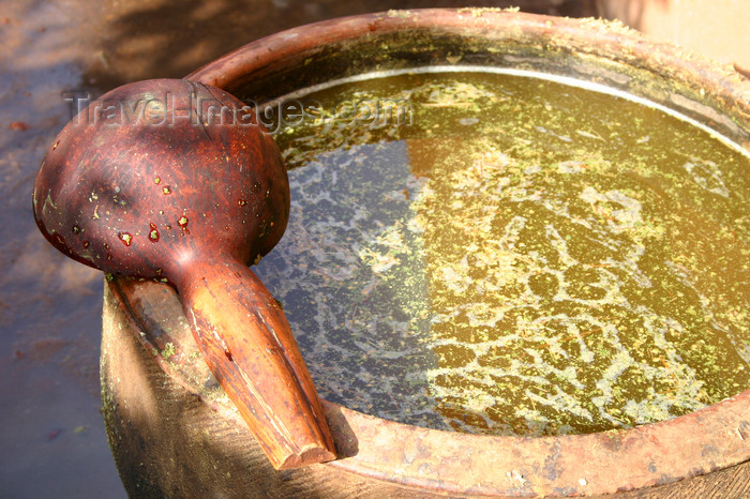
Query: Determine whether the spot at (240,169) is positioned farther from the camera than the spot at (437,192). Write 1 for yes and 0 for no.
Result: 0
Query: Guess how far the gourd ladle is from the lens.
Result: ~0.760m
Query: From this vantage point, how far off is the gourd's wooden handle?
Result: ~0.701m
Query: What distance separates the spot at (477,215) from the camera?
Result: ~0.965m
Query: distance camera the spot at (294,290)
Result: ~0.886m
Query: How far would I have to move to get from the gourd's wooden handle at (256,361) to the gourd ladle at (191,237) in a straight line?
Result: ~0.104m
